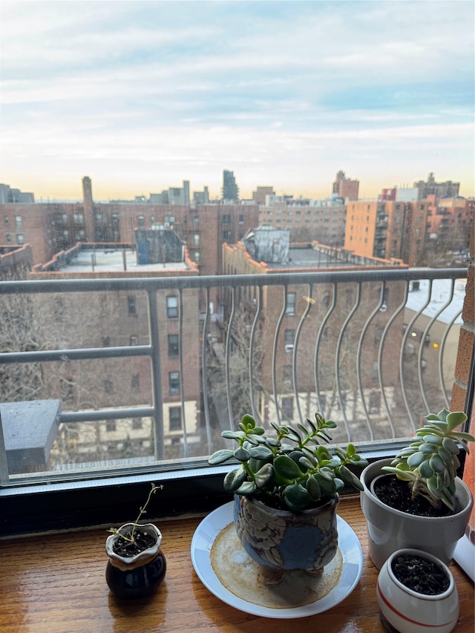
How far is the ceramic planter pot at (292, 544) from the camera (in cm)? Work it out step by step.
Edge pixels: (236, 534), (338, 534)
Physical span ≈ 15.7 cm
Span in the image = 338 - 236 = 102 px
Focal length ≈ 400 px
Depth = focal length · physical span / span in the image = 400 · 15.7 / 102 = 61.6 cm
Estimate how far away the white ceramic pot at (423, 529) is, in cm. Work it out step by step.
Edge pixels: (360, 506), (472, 506)
Physical span ≈ 18.8 cm
Span in the image = 472 - 360 = 112 px
Depth = focal length · physical span / span in the image = 400 · 18.8 / 112 = 67.1 cm
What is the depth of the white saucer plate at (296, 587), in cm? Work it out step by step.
Edge pixels: (190, 551), (362, 571)
Physical span ≈ 32.3 cm
Span in the image = √((362 - 190)² + (571 - 551)²) = 173 px
Depth = focal length · physical span / span in the image = 400 · 32.3 / 173 = 74.7 cm
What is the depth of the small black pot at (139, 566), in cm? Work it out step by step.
Edge pixels: (131, 522), (131, 600)
Physical span ≈ 13.0 cm
Span in the image = 600 - 522 = 78 px
Depth = focal length · physical span / span in the image = 400 · 13.0 / 78 = 66.7 cm
